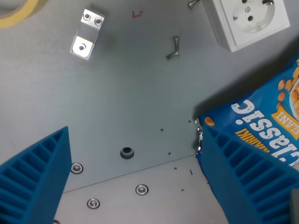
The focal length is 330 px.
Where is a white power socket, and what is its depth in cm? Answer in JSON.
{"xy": [245, 9], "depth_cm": 33.3}
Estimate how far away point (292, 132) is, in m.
0.384
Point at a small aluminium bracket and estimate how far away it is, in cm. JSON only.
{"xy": [87, 33], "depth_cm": 35.0}
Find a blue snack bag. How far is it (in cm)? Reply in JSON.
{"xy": [274, 106], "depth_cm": 36.6}
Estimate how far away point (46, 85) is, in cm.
39.0
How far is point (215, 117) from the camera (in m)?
0.376
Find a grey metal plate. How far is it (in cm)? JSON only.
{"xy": [120, 101], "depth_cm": 40.1}
